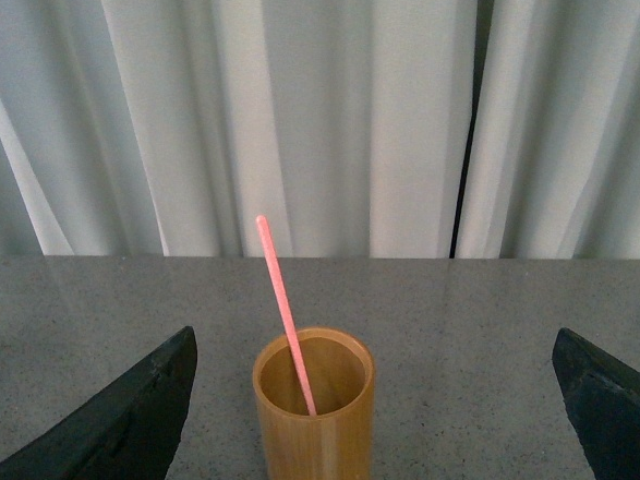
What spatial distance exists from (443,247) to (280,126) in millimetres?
297

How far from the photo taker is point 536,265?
24.51 inches

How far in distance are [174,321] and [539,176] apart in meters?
0.533

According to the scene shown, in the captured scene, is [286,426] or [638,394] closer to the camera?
[638,394]

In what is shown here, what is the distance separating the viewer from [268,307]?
554mm

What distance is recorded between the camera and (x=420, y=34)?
491mm

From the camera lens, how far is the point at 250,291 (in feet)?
1.915

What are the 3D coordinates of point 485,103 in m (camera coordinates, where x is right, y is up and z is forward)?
(0.210, 0.173, 0.542)

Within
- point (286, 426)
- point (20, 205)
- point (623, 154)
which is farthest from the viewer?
point (20, 205)

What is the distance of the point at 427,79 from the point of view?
1.689 ft

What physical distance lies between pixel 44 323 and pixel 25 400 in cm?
12.9

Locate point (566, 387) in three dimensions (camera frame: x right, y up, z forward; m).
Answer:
(0.054, -0.033, 0.094)

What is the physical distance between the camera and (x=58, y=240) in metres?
0.668

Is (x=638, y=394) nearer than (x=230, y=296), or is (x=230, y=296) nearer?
(x=638, y=394)

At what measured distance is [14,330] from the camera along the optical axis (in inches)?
20.85

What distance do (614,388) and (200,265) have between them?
610mm

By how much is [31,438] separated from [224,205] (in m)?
0.372

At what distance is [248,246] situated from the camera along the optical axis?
2.224ft

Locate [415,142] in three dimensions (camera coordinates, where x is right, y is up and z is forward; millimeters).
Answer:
(124, 126, 557)

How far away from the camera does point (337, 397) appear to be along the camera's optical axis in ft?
1.139

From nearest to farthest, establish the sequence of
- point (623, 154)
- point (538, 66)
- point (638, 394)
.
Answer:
point (638, 394), point (538, 66), point (623, 154)

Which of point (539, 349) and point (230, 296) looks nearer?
point (539, 349)

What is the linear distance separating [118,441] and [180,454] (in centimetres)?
35.4
